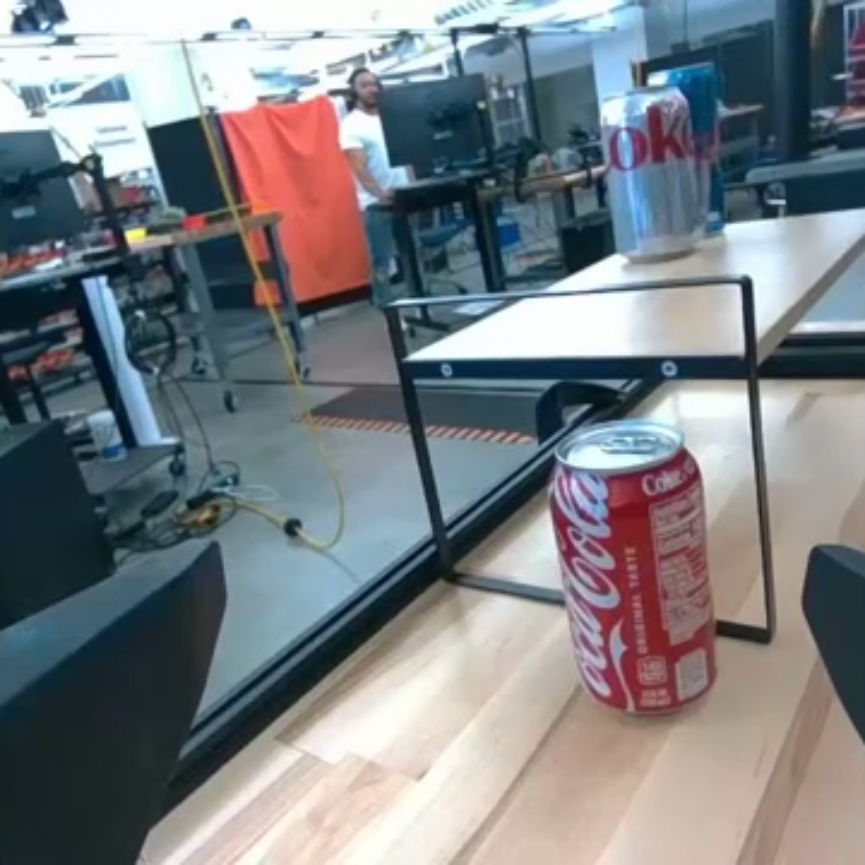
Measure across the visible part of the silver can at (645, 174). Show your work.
Real size ≈ 6.2 cm
Endpoints: (609, 181), (694, 166)
Apparent size = √((694 − 609)² + (181 − 166)²) = 86 px
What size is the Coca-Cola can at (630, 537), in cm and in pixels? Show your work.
Real size ≈ 12.9 cm
Endpoints: (619, 421), (648, 713)
Apparent size = √((648 − 619)² + (713 − 421)²) = 293 px
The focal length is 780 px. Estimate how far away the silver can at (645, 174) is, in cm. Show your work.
Depth = focal length × real size / apparent size = 780 × 6.2 / 86 = 56.2 cm
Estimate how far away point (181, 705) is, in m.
0.092
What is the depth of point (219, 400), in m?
4.655
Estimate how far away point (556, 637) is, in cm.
42.0
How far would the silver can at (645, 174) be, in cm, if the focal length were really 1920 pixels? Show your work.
Depth = focal length × real size / apparent size = 1920 × 6.2 / 86 = 138.4 cm
